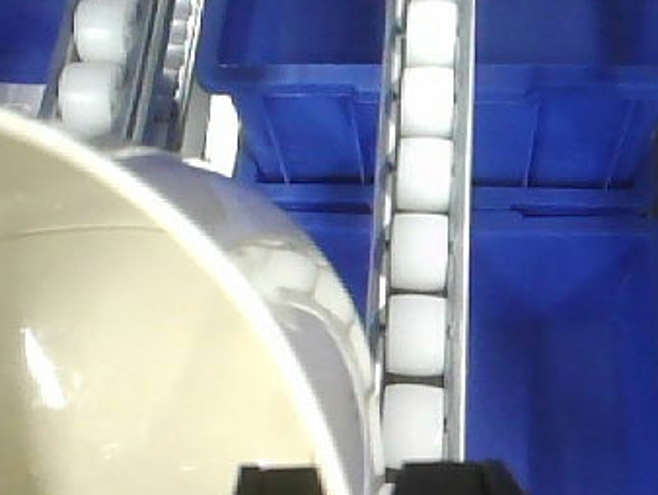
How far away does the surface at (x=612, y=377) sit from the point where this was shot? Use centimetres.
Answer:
85.5cm
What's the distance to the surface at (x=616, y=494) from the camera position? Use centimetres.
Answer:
81.6cm
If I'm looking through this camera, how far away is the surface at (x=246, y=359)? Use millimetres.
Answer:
166mm
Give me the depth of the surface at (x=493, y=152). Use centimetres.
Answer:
74.9cm
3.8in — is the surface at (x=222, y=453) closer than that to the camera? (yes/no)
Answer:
No
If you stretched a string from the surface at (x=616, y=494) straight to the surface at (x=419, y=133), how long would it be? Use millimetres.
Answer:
531mm
